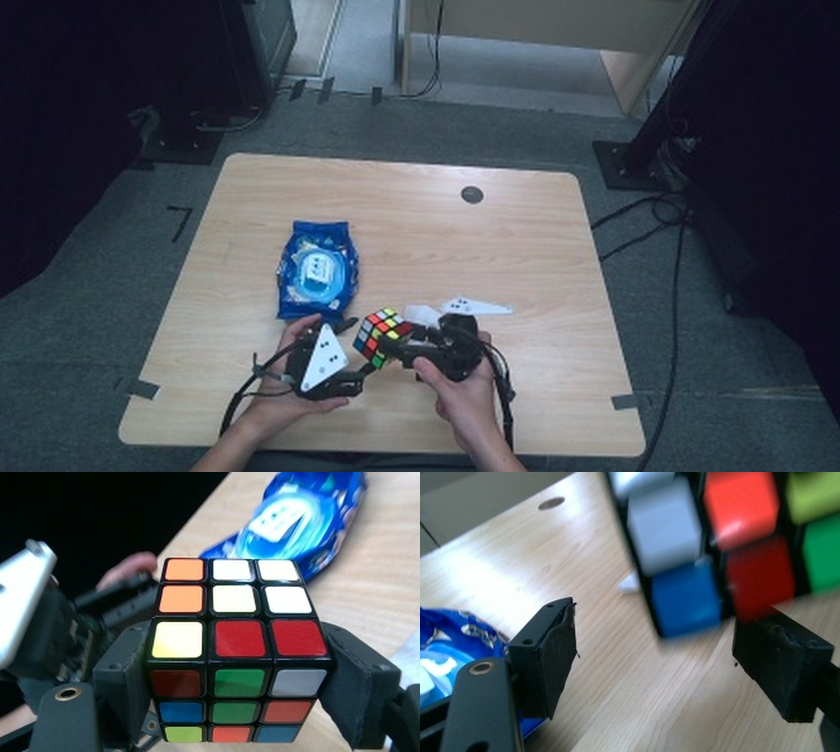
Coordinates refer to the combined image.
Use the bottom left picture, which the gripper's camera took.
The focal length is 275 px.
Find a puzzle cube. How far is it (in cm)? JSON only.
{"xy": [236, 645], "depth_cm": 8.5}
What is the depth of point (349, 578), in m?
0.229
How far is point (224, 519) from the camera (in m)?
0.424
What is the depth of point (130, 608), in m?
0.179
